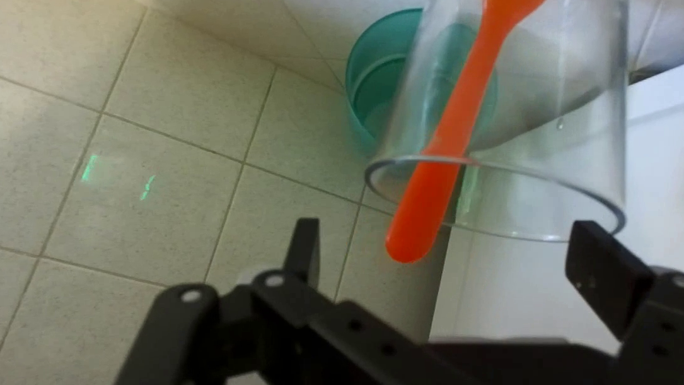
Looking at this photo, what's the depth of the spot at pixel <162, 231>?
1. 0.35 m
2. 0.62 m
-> 1
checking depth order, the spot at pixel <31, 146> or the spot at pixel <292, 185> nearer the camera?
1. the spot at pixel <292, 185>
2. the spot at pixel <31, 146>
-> 2
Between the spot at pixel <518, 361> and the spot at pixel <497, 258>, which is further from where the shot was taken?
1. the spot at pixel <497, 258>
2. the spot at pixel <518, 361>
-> 1
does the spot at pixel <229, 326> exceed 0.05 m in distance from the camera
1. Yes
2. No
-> 1
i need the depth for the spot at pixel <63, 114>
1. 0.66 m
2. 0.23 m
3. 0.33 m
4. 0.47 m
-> 3
